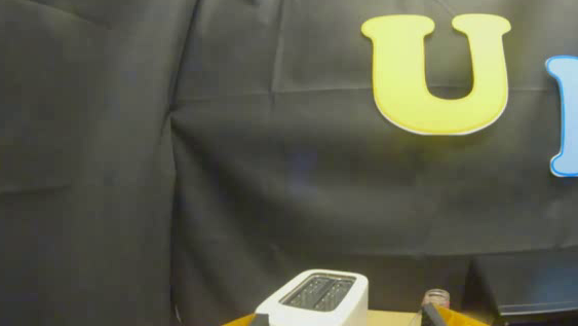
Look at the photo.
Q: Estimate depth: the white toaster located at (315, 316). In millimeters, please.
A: Roughly 399 mm.
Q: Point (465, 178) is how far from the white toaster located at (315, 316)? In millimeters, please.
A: Roughly 477 mm.
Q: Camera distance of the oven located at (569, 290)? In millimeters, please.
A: Roughly 300 mm.
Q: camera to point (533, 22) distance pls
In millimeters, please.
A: Roughly 585 mm.
